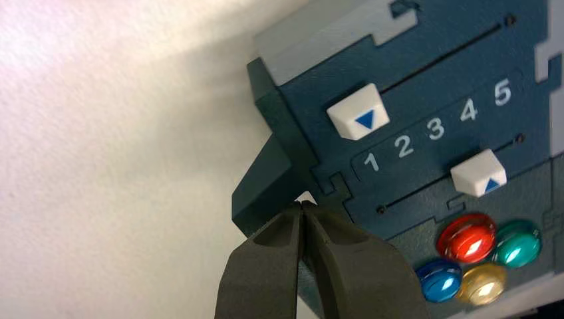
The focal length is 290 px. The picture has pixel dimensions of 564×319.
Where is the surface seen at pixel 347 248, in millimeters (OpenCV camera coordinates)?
(19, 26, 85)

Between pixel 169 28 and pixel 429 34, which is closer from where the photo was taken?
pixel 429 34

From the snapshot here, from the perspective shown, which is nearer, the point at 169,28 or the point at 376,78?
the point at 376,78

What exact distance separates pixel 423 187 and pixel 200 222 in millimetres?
167

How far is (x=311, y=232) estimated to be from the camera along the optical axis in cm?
11.1

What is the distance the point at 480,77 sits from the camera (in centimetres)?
11.0

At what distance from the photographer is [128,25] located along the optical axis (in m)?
0.155

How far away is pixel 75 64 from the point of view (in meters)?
0.161

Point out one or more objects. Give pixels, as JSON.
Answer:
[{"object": "handle", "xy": [266, 187]}]

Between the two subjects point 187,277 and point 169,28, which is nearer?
point 169,28

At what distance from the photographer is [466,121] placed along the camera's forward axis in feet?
0.388

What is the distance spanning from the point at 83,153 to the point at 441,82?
0.682 ft

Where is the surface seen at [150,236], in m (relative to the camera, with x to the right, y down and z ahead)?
(-0.105, 0.061, 0.230)

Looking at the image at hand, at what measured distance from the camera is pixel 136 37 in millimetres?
158

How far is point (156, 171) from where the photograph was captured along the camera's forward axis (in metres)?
0.202

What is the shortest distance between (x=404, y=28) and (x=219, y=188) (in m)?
0.162

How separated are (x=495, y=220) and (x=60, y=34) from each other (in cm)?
25.4

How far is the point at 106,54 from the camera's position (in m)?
0.161
